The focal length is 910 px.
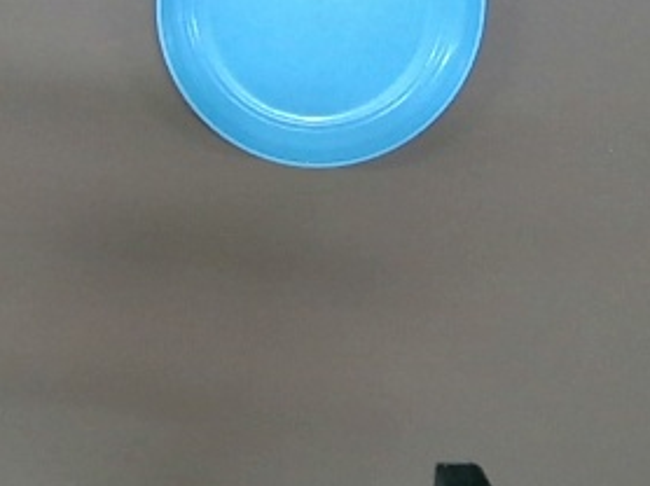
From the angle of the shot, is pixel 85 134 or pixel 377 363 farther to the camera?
pixel 377 363

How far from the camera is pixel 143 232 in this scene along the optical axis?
0.604 metres

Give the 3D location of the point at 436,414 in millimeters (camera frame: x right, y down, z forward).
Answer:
(76, 118, 665)

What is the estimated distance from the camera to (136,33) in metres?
0.557

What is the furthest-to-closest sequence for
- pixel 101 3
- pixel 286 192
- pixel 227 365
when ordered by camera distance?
1. pixel 227 365
2. pixel 286 192
3. pixel 101 3

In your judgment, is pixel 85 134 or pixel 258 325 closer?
pixel 85 134

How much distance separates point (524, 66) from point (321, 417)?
27.9 cm

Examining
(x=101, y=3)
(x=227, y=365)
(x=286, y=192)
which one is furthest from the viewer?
(x=227, y=365)

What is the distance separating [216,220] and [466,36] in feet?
0.657

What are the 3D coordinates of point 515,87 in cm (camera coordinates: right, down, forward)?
(12.0, -10.1, 58.7)

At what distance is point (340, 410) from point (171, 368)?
0.400 ft

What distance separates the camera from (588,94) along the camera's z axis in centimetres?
59.2

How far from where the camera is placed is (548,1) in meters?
0.570

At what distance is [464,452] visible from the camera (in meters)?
0.676

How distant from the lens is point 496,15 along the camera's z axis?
1.871 ft

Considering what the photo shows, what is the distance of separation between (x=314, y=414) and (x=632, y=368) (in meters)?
0.222

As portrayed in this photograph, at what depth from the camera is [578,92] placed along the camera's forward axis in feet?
1.941

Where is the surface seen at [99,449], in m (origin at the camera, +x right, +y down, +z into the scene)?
(-0.164, 0.148, 0.658)

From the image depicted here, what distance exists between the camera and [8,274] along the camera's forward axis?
0.608 m

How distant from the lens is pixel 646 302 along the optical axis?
64.5 cm

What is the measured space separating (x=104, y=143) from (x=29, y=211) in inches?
2.77

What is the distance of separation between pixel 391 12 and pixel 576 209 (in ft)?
0.597
